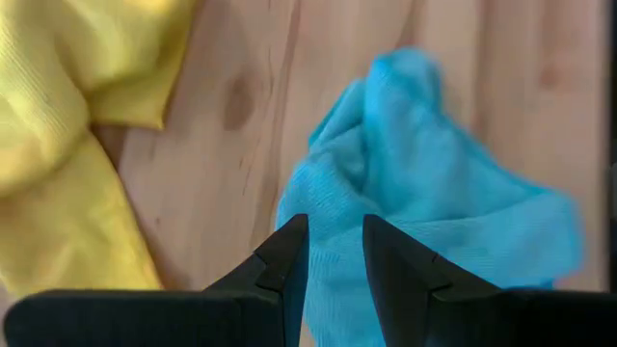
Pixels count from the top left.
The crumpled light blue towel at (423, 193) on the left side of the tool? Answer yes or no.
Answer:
No
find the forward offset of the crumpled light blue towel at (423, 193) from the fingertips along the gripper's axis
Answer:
About 0.063 m
